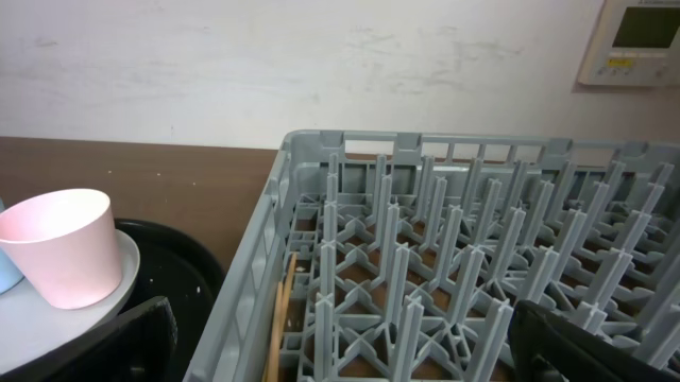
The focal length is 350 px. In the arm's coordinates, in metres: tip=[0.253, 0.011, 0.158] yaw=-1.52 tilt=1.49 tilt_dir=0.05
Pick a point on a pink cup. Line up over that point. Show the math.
Pink cup: at (55, 244)
Going straight down, the gripper lands: below the picture
Error right in the picture: about -0.207 m
Error up in the picture: about 0.134 m
Picture right, in the arm's axes = (cos(yaw), sin(yaw)) = (cos(-1.52), sin(-1.52)) = (0.051, -0.999)
Picture up, in the arm's axes = (-sin(yaw), cos(yaw)) = (0.999, 0.051)
Move = error right * picture right + error up * picture up = -0.207 * (0.051, -0.999) + 0.134 * (0.999, 0.051) = (0.123, 0.214) m
Target = tip + move = (0.253, 0.011) + (0.123, 0.214) = (0.376, 0.225) m
Distance to move = sqrt(0.123^2 + 0.214^2) = 0.247 m
Lined up before the move (within 0.02 m)? 0.247 >= 0.02, so no
